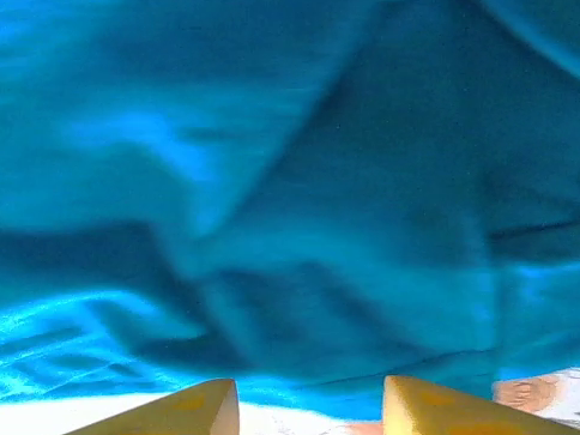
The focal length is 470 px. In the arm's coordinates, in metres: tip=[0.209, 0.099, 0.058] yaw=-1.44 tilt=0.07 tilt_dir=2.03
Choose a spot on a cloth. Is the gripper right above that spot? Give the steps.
Cloth: at (300, 168)
Spot straight below the gripper: (318, 288)
Error right in the picture ≈ -0.003 m
Error up in the picture ≈ 0.036 m
Picture right, in the arm's axes = (cos(yaw), sin(yaw)) = (cos(-1.44), sin(-1.44)) = (0.130, -0.991)
Picture up, in the arm's axes = (-sin(yaw), cos(yaw)) = (0.991, 0.130)
Move = error right × picture right + error up × picture up = -0.003 × (0.130, -0.991) + 0.036 × (0.991, 0.130) = (0.035, 0.008) m
New position = tip + move = (0.209, 0.099) + (0.035, 0.008) = (0.244, 0.107) m
Length of the move = √(0.035² + 0.008²) = 0.036 m
Lined up (within 0.02 m)? 0.036 ≥ 0.02, so no
